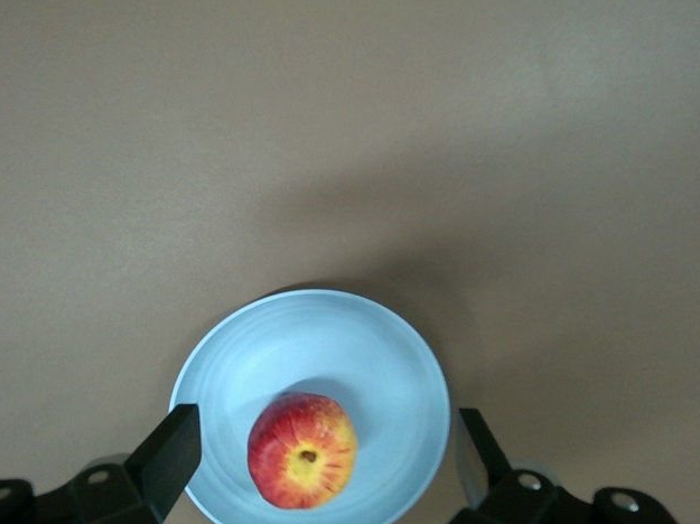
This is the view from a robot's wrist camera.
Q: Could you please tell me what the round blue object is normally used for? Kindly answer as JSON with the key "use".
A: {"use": "holding or serving food"}
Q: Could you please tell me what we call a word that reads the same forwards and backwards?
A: A palindrome
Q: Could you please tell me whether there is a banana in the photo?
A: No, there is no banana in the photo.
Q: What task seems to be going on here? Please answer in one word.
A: Grasping
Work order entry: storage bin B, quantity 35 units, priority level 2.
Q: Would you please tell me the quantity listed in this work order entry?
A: The quantity listed is 35 units.
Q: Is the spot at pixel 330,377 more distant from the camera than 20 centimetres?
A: Yes.
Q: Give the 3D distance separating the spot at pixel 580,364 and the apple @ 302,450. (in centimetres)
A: 23.5 centimetres.
